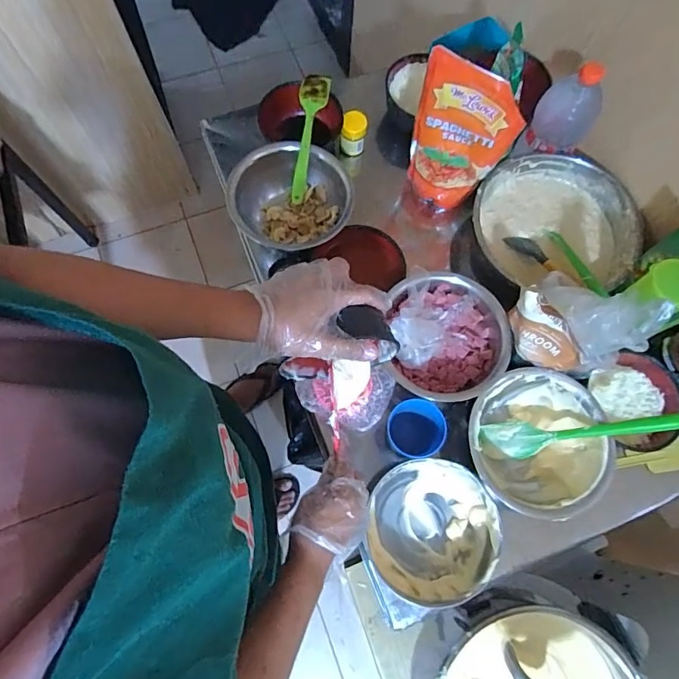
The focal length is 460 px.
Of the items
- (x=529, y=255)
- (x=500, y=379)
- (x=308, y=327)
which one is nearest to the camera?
(x=308, y=327)

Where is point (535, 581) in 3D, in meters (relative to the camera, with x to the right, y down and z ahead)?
(0.383, 0.472, 0.897)

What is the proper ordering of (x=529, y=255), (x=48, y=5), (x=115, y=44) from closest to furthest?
(x=529, y=255), (x=48, y=5), (x=115, y=44)

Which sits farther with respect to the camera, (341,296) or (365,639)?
(365,639)

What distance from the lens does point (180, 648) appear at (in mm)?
218

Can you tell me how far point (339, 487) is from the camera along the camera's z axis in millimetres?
533

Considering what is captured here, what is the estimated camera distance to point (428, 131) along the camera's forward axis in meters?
0.695

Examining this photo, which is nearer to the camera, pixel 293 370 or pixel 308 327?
pixel 308 327

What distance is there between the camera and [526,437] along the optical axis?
2.171ft

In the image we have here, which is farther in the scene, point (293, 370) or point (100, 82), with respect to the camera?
point (100, 82)

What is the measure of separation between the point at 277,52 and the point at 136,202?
87.0cm

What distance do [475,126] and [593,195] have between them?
286 mm

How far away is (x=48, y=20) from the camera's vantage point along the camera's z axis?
985 mm

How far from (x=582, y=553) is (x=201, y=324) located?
109.4 centimetres

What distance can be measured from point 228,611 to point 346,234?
556 mm

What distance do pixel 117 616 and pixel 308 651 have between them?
1279 millimetres

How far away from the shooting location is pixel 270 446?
1.356 meters

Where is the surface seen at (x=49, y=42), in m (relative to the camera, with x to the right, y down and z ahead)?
(-0.644, -0.659, 1.020)

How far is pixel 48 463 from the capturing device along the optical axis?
18.4 centimetres

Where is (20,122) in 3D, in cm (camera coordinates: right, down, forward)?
(-78.6, -53.5, 112.9)

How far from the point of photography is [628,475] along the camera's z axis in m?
0.696

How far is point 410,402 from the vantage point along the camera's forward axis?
631mm

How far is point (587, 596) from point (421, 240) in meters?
0.759
